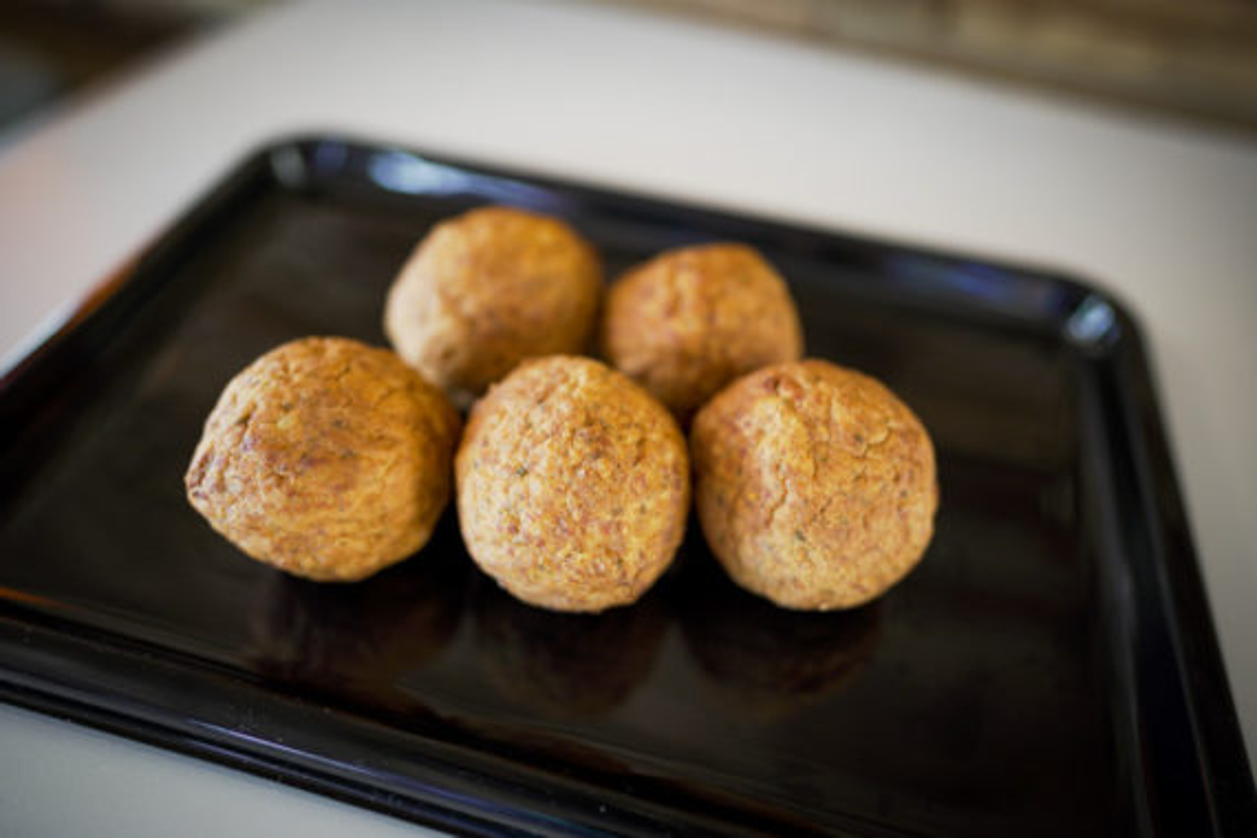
> What gripper opening do I need for the baked meatball near <325, 459>? A rough figure will do. Use a full sentence.
The baked meatball near <325, 459> has a width of 59mm.
